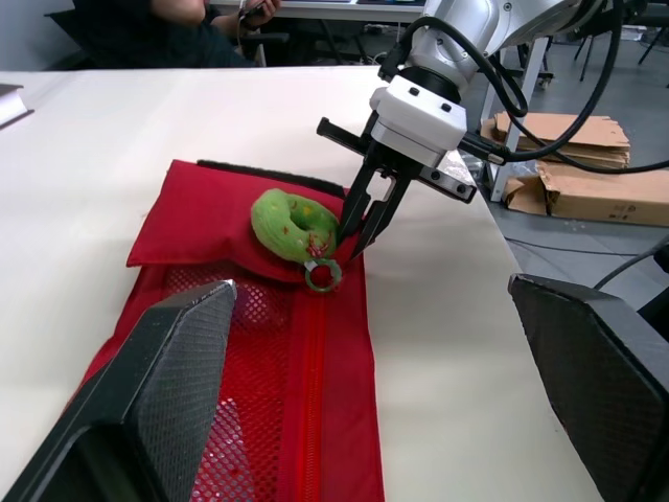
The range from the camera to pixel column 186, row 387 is 3 inches.
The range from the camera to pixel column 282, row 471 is 8 inches.
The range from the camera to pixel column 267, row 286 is 11 inches.
